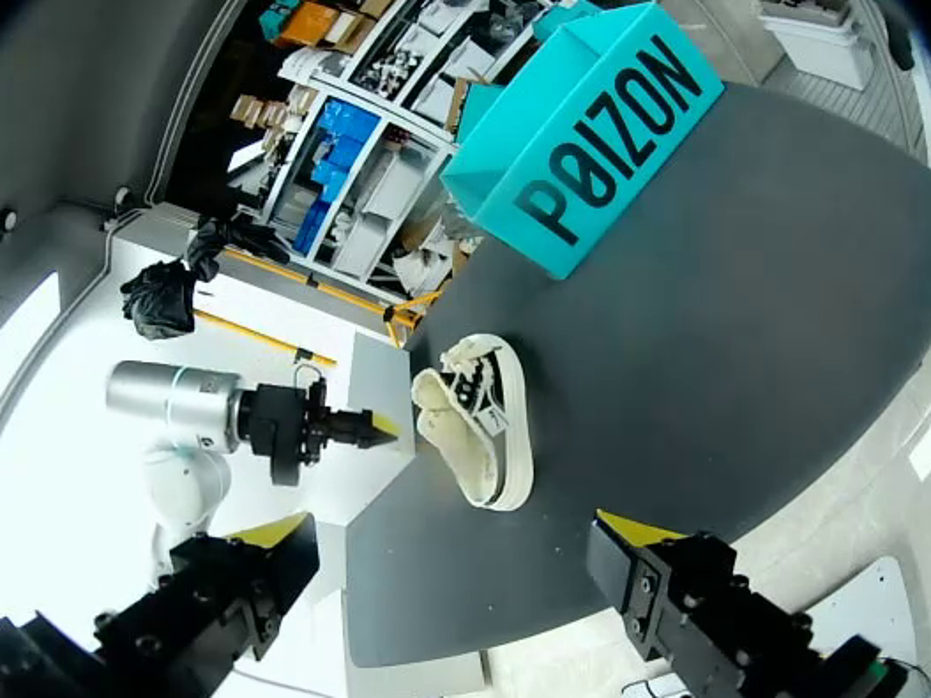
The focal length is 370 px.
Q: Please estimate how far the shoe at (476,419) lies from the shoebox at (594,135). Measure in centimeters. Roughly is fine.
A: My estimate is 36 cm.
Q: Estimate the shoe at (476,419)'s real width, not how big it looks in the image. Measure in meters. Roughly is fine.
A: Looks like 0.13 m.
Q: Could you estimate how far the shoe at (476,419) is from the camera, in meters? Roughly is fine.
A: Depth: 0.42 m.
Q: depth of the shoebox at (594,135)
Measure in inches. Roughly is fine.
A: That's 13 in.
